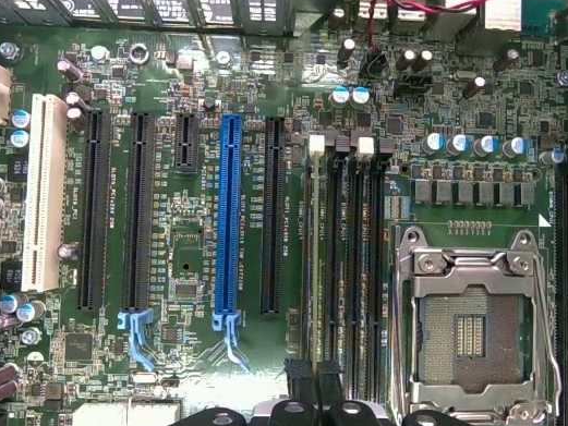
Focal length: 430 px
Query: How far off is the bare socket located at (470, 329) from whoever took this picture? Give it in inches.
Result: 7.9 in
Query: At what distance from the camera does point (1, 209) appear? Give it in inches.
Result: 7.8 in
Query: At what distance from the camera does point (457, 332) appear? Give it in inches.
Result: 7.9 in
Query: distance from camera to point (460, 340)? Give it in inches.
Result: 7.9 in
Query: how far between point (1, 209) and the bare socket located at (470, 329)
Give it in inches.
Result: 8.9 in
Query: Could you estimate how far point (192, 411) is from the camera? Give it in inches.
Result: 7.8 in
